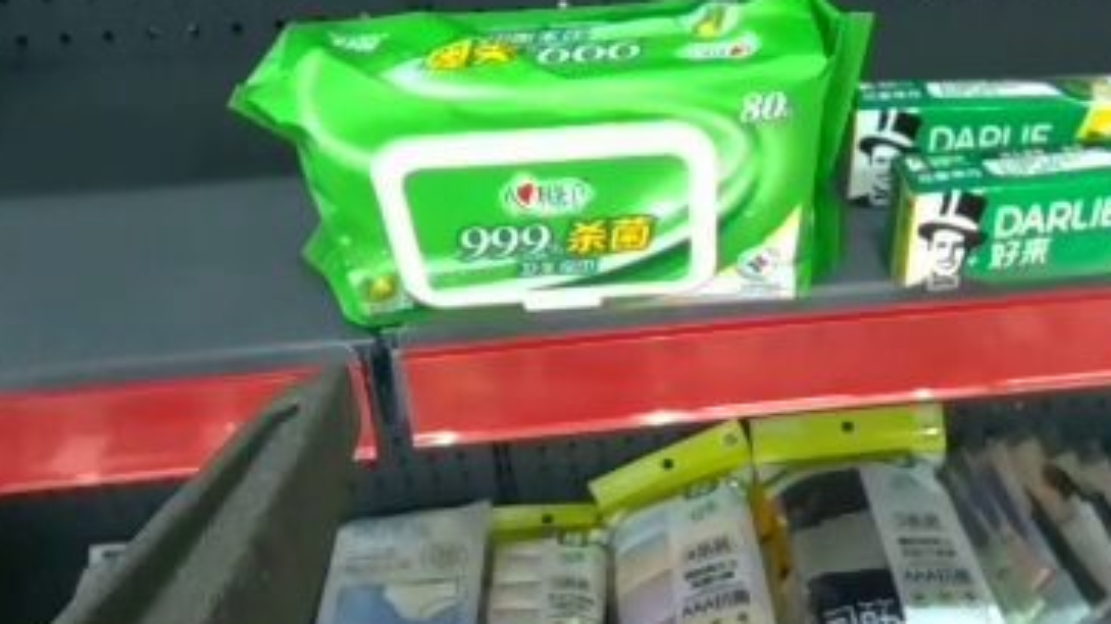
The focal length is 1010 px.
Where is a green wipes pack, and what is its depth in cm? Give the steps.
Pixel: (564, 157)
Edges: (547, 9), (569, 308)
Size in pixels = sqrt((569 - 547)^2 + (308 - 9)^2) = 300 px
Physical size ≈ 11.2 cm
Distance from the camera = focal length * physical size / size in pixels = 1010 * 11.2 / 300 = 37.7 cm
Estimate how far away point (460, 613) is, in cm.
77.6
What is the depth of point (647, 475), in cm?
87.7
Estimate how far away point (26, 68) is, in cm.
57.1
